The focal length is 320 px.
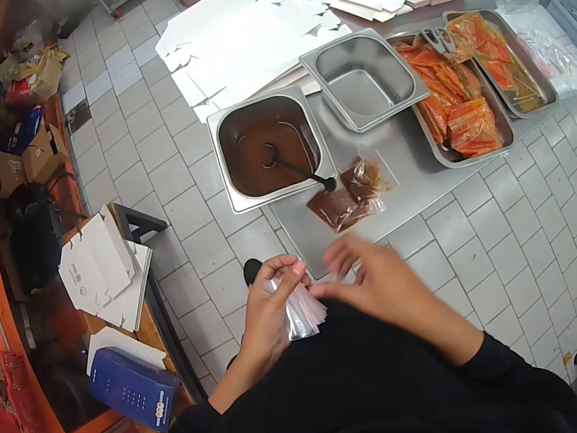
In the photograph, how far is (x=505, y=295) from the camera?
1250mm

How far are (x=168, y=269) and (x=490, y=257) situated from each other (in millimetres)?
1563

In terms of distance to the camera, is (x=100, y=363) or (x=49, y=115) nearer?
(x=100, y=363)

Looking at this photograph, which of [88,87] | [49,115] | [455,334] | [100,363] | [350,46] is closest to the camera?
[455,334]

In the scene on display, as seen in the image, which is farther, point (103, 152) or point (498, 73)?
point (103, 152)

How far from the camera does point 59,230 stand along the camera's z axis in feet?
3.853

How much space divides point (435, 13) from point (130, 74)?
1.732m

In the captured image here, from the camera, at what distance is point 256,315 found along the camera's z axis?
1.174ft

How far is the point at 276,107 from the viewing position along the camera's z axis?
0.557 metres

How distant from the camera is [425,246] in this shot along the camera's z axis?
1287 millimetres

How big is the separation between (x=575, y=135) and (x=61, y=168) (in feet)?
10.400

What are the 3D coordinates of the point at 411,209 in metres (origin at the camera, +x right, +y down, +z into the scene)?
(0.218, -0.015, 0.531)

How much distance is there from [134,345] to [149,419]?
261 millimetres

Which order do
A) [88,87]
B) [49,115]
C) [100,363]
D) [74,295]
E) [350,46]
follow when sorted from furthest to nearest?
[88,87] → [49,115] → [74,295] → [100,363] → [350,46]

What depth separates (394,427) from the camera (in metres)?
0.159

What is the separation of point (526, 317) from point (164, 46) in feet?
6.163

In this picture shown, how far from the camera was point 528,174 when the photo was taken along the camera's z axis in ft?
4.465

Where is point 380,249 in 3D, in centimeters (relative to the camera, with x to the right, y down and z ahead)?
(9.7, 3.5, 32.3)

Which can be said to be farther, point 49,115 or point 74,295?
point 49,115

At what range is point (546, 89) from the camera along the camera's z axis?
0.534m

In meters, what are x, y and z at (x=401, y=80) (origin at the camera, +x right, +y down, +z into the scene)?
(0.207, -0.257, 0.520)

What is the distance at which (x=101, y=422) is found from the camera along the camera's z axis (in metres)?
0.785

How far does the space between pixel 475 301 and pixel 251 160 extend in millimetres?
1276
